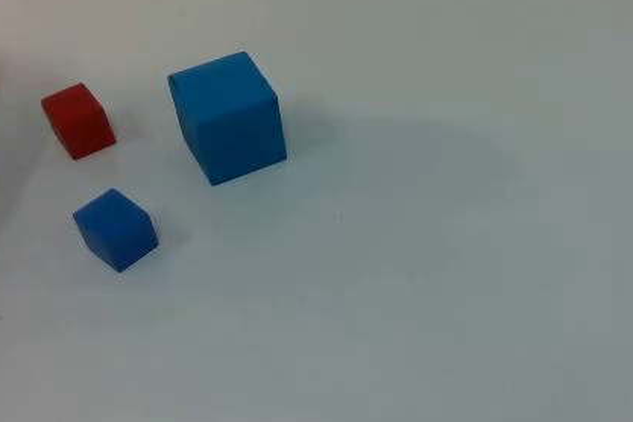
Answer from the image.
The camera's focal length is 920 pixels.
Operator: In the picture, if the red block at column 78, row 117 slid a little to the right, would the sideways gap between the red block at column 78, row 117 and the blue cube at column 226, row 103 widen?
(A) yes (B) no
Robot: B
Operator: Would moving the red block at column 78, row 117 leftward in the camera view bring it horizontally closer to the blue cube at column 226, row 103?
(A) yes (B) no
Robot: B
